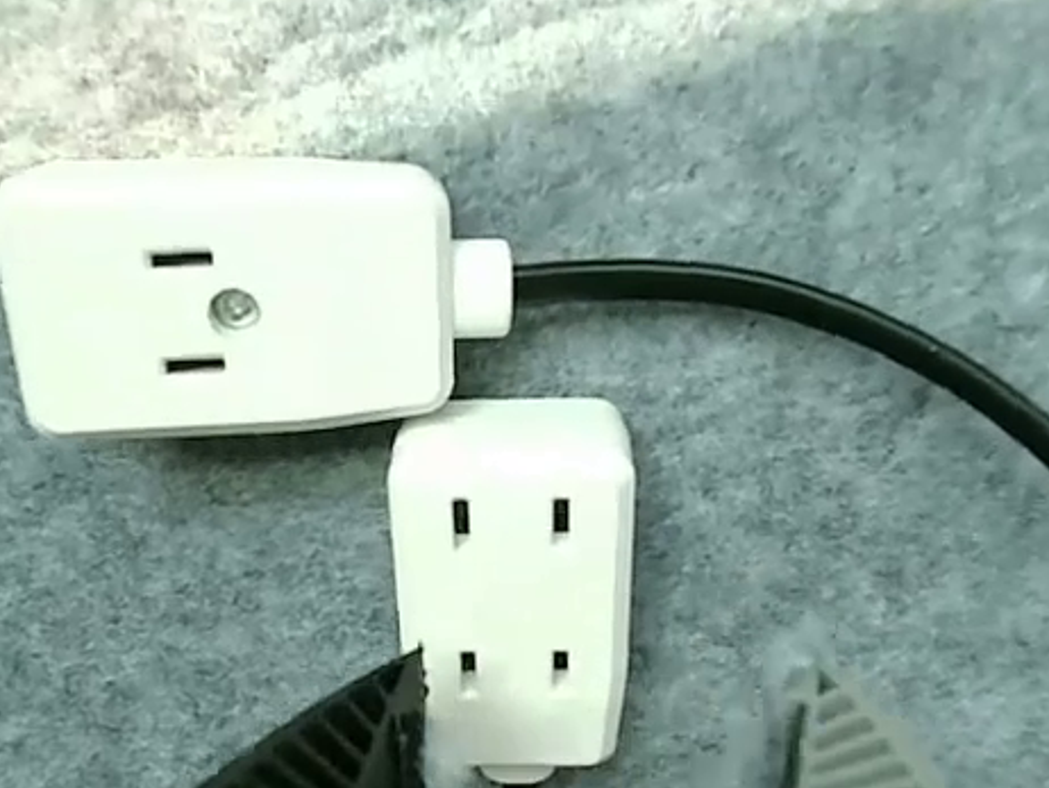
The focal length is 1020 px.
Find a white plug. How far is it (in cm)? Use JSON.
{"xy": [509, 491], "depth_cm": 12.4}
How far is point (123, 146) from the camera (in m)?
0.127
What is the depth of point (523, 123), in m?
0.125
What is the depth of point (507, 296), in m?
0.122
